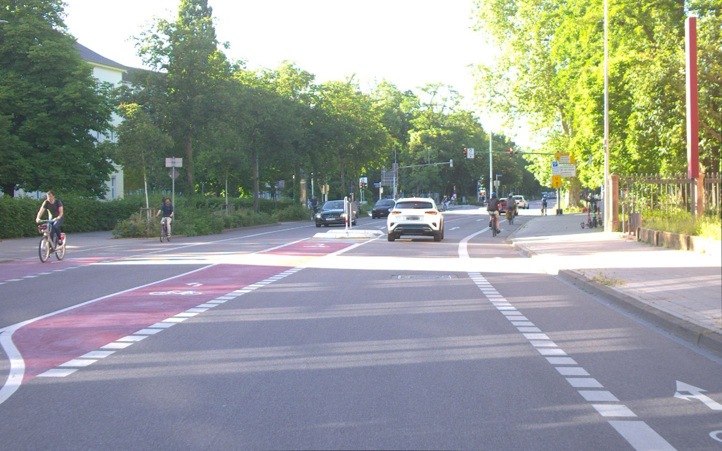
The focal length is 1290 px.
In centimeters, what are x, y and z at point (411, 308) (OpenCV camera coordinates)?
(74, 120, 1771)

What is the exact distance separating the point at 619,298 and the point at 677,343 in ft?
16.8

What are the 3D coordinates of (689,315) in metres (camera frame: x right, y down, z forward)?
(4.00, 1.14, 15.58)

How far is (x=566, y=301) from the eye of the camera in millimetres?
19103

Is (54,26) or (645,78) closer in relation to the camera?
(645,78)

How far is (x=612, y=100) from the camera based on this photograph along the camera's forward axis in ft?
156

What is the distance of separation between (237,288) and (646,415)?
41.8ft

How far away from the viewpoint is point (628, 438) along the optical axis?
8386mm

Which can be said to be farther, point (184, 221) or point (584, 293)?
point (184, 221)

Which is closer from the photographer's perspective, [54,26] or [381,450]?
[381,450]

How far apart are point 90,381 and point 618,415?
4356mm

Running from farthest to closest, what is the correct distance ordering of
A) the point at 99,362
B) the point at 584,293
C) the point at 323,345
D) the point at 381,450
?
the point at 584,293, the point at 323,345, the point at 99,362, the point at 381,450

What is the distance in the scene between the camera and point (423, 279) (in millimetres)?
24398

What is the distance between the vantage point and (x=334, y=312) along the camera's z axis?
17.1 meters

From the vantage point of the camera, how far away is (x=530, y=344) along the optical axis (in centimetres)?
1366

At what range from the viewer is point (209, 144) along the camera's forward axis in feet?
215

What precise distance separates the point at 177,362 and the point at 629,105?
3930 cm

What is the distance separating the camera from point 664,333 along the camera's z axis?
14916 mm

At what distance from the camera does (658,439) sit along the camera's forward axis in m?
8.36

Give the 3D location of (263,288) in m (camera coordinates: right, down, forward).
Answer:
(-1.58, 1.11, 21.45)

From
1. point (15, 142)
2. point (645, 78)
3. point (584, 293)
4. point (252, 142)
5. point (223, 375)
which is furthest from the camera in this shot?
point (252, 142)

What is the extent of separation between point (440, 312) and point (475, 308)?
0.69 meters

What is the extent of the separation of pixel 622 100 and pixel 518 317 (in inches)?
1307
